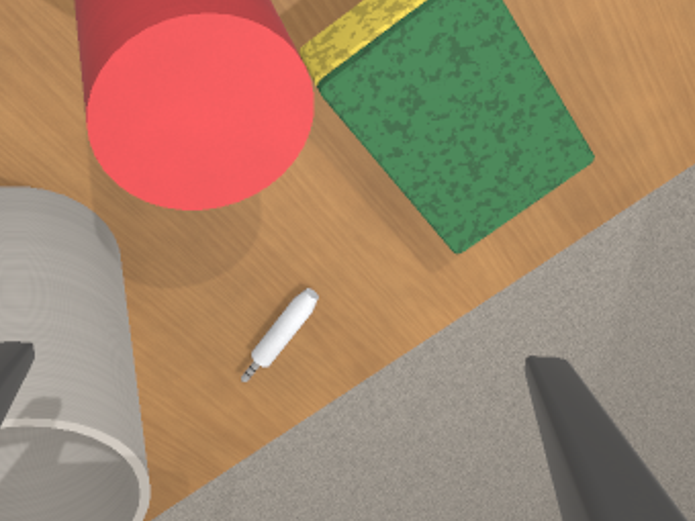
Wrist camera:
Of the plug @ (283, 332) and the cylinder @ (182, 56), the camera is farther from the plug.
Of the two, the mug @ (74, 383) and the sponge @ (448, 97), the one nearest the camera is the mug.
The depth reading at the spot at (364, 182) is 0.352 m.
